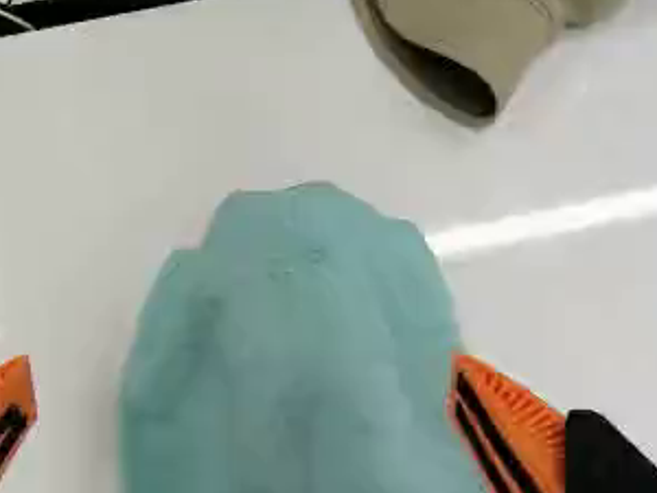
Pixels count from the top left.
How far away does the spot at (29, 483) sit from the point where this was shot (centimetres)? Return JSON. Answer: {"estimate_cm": 24}
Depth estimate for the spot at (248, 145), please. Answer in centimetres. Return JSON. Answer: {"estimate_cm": 34}
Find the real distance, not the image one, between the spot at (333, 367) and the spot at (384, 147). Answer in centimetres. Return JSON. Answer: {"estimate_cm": 17}
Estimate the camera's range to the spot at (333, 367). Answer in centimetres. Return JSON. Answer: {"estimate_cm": 23}
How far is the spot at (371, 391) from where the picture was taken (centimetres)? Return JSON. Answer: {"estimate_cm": 22}
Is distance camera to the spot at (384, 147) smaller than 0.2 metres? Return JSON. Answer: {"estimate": false}
